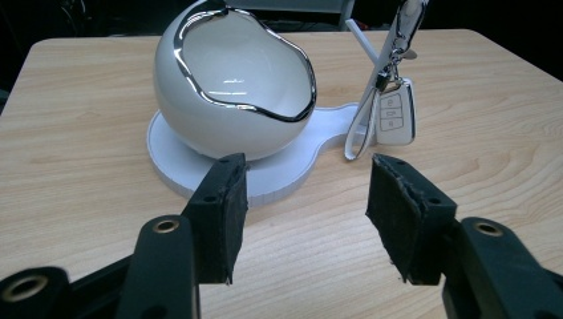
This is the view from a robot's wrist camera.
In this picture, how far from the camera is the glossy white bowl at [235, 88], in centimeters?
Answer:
roughly 28 cm
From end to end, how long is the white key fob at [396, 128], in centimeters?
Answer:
roughly 6 cm
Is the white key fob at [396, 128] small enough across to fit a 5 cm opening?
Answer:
yep
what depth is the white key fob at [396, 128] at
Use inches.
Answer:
roughly 11 in
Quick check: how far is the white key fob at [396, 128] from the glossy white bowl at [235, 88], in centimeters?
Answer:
roughly 16 cm
